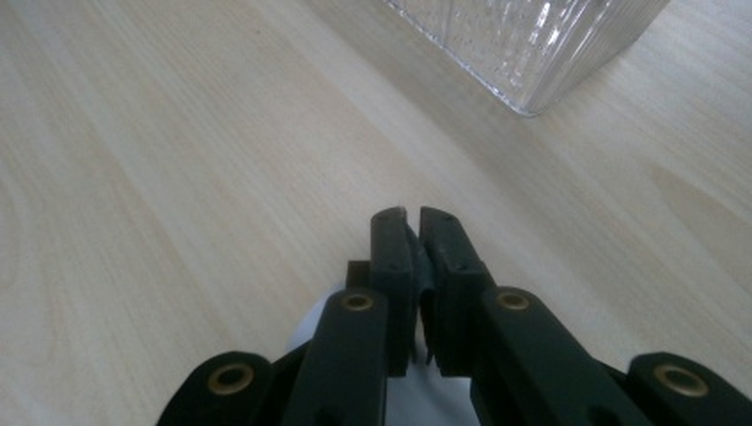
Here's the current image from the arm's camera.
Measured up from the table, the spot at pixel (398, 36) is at 0 millimetres.
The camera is 121 millimetres above the table.
